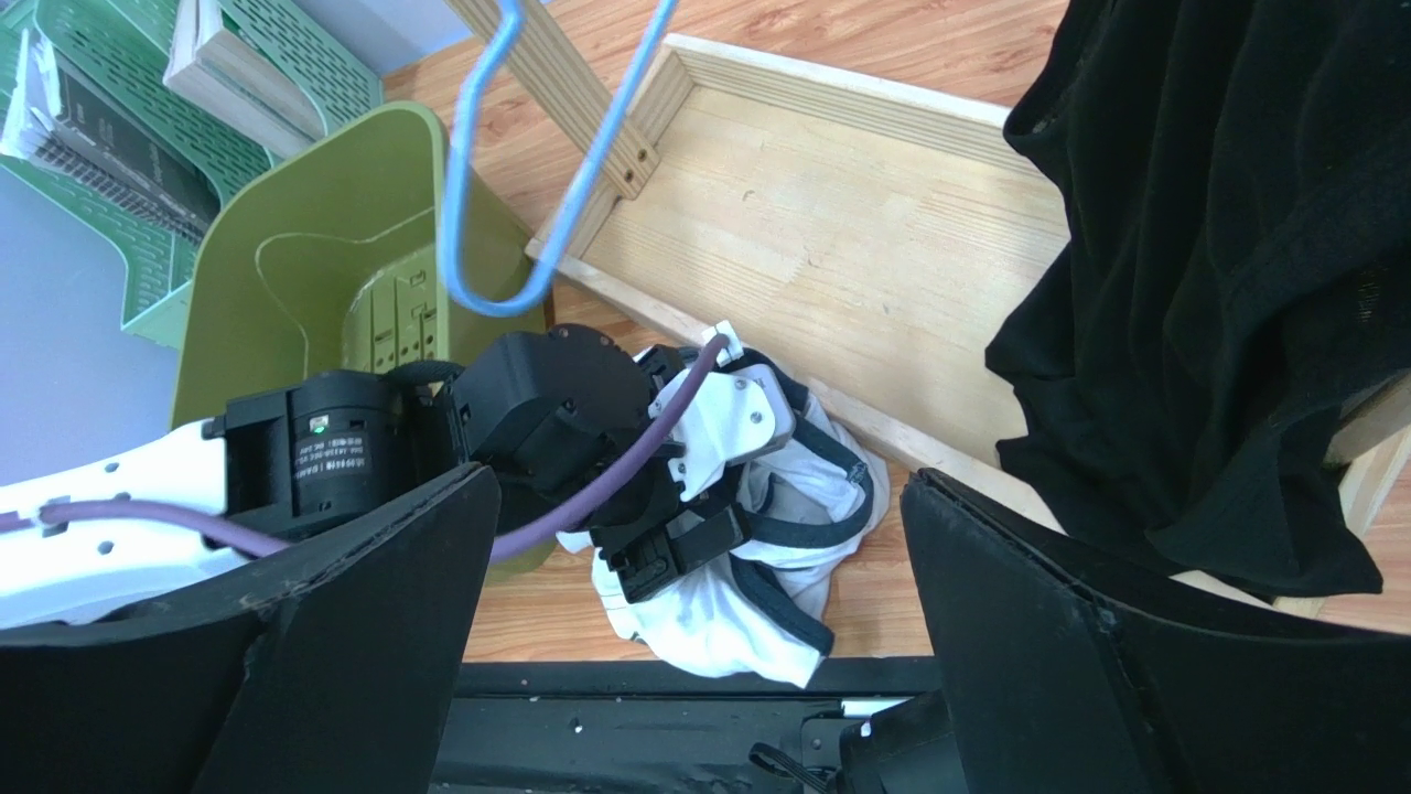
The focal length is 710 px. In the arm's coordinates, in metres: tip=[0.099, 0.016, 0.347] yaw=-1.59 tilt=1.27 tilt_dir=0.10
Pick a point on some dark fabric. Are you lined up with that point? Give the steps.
Dark fabric: pixel (1213, 117)
Going straight down, the gripper lands at: (914, 601)
Error right in the image: about 0.129 m
Error up in the image: about 0.102 m
Image right, in the arm's axes = (cos(yaw), sin(yaw)) = (cos(-1.59), sin(-1.59)) = (-0.019, -1.000)
Image up, in the arm's axes = (-sin(yaw), cos(yaw)) = (1.000, -0.019)
Move = error right * image right + error up * image up = 0.129 * (-0.019, -1.000) + 0.102 * (1.000, -0.019) = (0.100, -0.131) m
Goal = tip + move = (0.099, 0.016) + (0.100, -0.131) = (0.199, -0.115) m
Distance to move = sqrt(0.100^2 + (-0.131)^2) = 0.165 m
Lined up (within 0.02 m)? 0.165 >= 0.02, so no
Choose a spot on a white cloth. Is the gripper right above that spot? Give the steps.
White cloth: pixel (732, 643)
Going straight down, the gripper lands at: (914, 601)
Error right in the image: about -0.085 m
Error up in the image: about -0.026 m
Image right, in the arm's axes = (cos(yaw), sin(yaw)) = (cos(-1.59), sin(-1.59)) = (-0.019, -1.000)
Image up, in the arm's axes = (-sin(yaw), cos(yaw)) = (1.000, -0.019)
Move = error right * image right + error up * image up = -0.085 * (-0.019, -1.000) + (-0.026) * (1.000, -0.019) = (-0.024, 0.085) m
Goal = tip + move = (0.099, 0.016) + (-0.024, 0.085) = (0.075, 0.101) m
Distance to move = sqrt((-0.024)^2 + 0.085^2) = 0.088 m
Lined up (within 0.02 m)? 0.088 >= 0.02, so no
